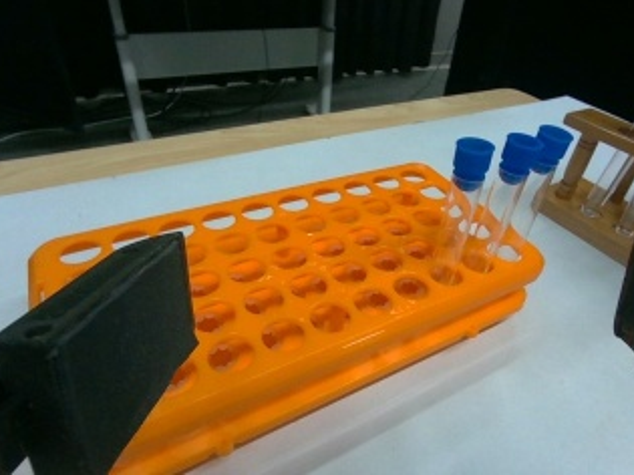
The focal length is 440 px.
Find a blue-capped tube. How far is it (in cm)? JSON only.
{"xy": [473, 151], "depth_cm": 18.2}
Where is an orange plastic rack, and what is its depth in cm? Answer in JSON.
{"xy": [325, 308], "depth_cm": 20.0}
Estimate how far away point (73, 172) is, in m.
0.382
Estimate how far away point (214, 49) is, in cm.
156.7
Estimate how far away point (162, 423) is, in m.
0.152
